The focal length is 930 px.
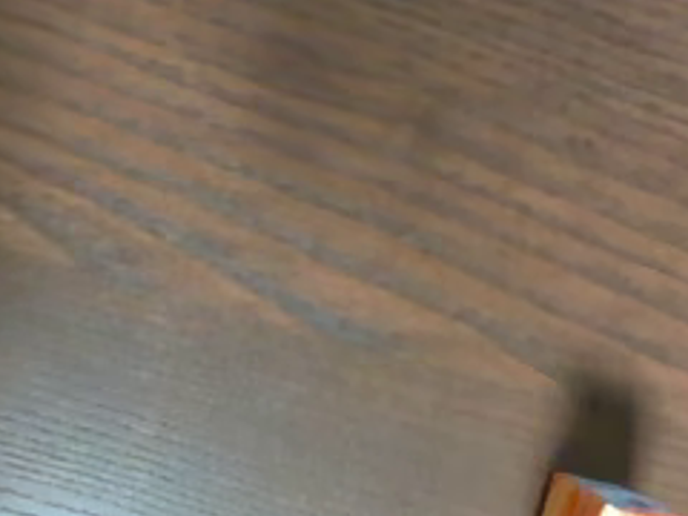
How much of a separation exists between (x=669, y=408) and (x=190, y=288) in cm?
15.6

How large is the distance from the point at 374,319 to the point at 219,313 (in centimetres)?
4.8

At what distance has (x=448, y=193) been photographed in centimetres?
29.8

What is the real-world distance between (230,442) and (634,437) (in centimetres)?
12.8

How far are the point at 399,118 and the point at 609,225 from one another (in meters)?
0.074

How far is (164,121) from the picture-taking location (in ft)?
0.951

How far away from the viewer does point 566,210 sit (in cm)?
30.2

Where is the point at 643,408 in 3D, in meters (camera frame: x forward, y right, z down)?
(0.301, 0.094, 0.048)

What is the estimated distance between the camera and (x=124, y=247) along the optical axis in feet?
0.941

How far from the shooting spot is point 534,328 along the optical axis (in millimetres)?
299

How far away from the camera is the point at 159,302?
11.30 inches

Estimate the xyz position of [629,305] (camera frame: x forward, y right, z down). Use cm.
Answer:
(30.2, 8.9, 1.6)

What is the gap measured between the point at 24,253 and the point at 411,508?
0.145 m

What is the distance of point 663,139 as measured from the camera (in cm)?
30.6

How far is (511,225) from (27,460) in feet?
0.554

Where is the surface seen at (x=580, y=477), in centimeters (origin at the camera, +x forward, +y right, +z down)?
(29.8, 7.4, 7.0)

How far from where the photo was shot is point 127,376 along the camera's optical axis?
0.935 feet

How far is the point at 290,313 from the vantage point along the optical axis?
0.291 m
